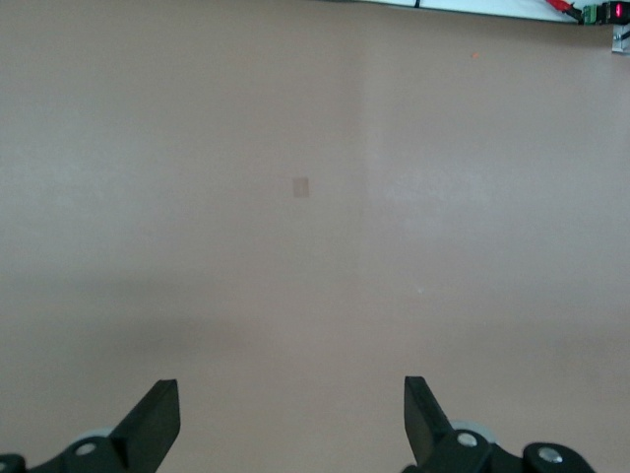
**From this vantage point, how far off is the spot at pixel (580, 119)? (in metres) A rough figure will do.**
0.60 m.

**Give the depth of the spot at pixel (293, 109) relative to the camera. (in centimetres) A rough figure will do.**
57 cm.

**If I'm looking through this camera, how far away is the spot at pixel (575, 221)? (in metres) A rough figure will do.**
0.61 m.

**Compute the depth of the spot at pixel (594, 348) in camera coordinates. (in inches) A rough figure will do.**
24 in.

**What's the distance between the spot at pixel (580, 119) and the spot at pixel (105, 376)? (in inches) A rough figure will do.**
33 in.

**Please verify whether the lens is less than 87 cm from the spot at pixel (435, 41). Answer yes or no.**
Yes.

